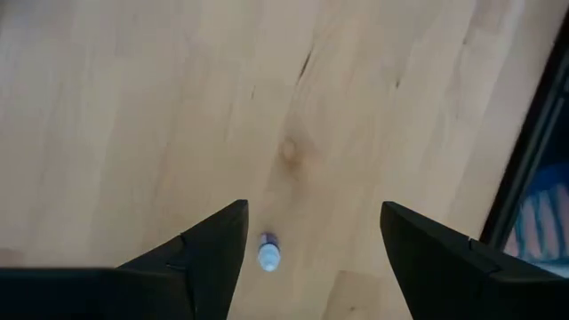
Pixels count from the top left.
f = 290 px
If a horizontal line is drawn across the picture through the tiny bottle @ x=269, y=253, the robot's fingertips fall above it.
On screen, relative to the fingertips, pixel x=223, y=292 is lower.
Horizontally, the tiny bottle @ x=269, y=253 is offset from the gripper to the left.
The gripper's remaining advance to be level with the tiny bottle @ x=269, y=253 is 107 millimeters.
